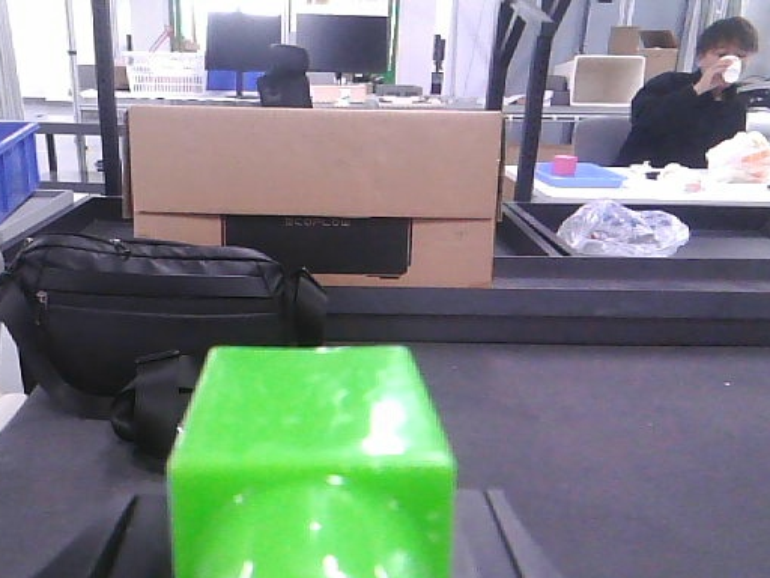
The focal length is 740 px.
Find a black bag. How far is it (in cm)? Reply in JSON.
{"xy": [92, 307], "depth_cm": 76.3}
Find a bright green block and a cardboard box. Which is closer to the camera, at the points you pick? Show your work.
Bright green block: at (312, 465), depth ≈ 8.2 cm
Cardboard box: at (363, 196), depth ≈ 90.1 cm
Depths: 8.2 < 90.1
Closer: bright green block
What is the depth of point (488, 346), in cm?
94.2
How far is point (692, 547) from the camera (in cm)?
57.7
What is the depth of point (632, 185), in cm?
209.4
